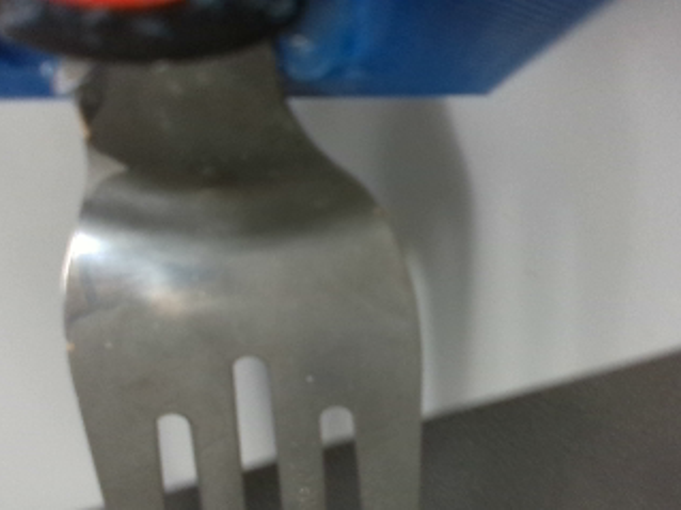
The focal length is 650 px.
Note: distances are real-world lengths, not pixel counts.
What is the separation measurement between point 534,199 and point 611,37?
0.028m

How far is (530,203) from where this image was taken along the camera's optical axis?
0.372 ft

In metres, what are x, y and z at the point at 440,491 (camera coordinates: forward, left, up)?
(0.306, -0.047, -0.110)

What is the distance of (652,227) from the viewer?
0.117 m

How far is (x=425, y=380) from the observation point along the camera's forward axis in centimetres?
13.6

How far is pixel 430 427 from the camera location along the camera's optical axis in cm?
33.8

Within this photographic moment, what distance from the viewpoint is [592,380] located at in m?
0.323

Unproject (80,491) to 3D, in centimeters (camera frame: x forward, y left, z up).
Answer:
(15.3, 6.0, -5.5)

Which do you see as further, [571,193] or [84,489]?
[84,489]

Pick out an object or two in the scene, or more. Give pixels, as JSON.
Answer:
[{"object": "fork", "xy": [233, 276]}]

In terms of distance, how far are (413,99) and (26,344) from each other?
8.6 cm

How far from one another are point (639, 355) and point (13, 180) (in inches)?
4.79

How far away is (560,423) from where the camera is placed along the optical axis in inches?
12.23

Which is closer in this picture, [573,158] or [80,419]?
[573,158]

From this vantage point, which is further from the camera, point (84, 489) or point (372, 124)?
point (84, 489)

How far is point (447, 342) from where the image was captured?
0.427 feet

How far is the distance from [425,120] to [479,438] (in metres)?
0.249

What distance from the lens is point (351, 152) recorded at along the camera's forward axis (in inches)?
4.21
